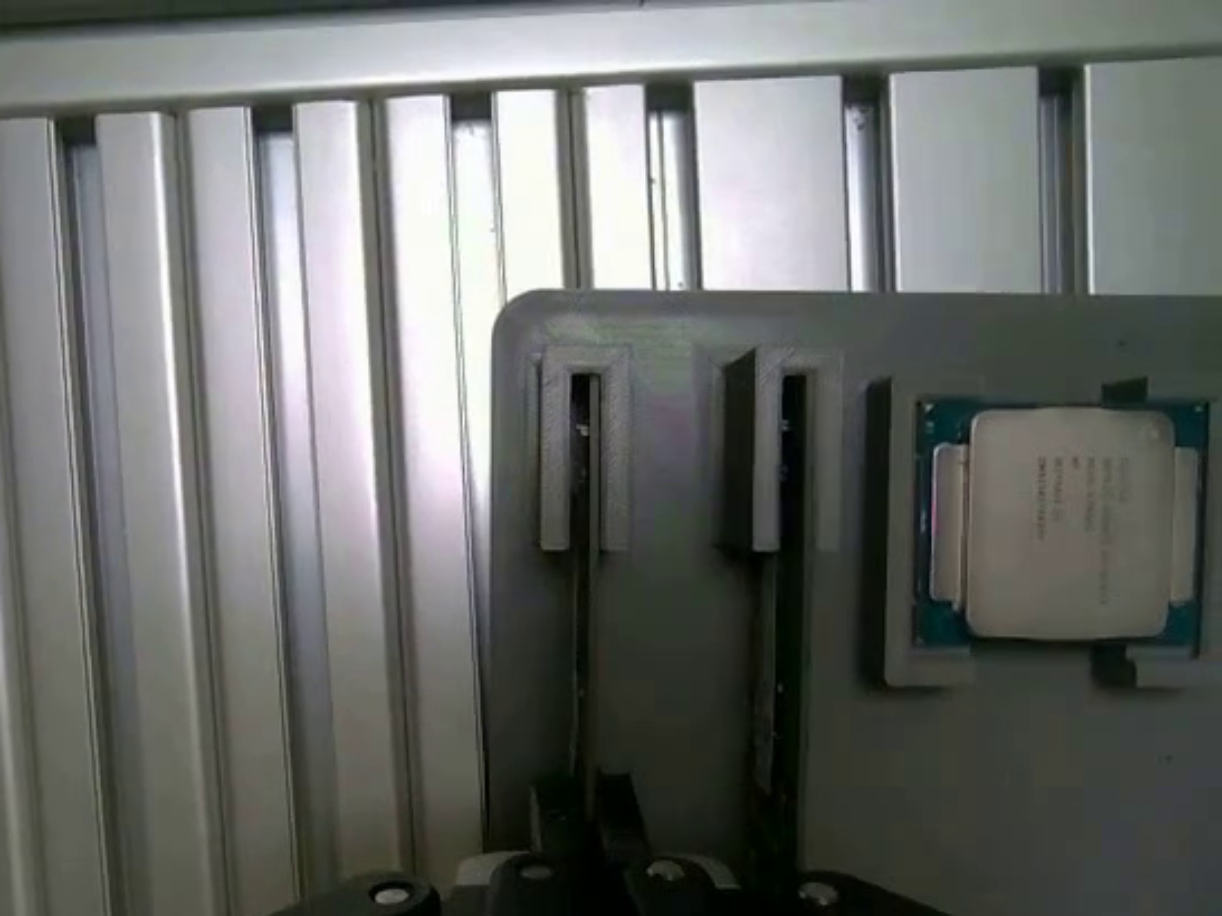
**Not the length, the width: how wide is the processor chip? I need it in centimetres.**
3.9cm

**Estimate the distance from the camera to the grey holder plate. I need it in centimetres.**
17.6cm

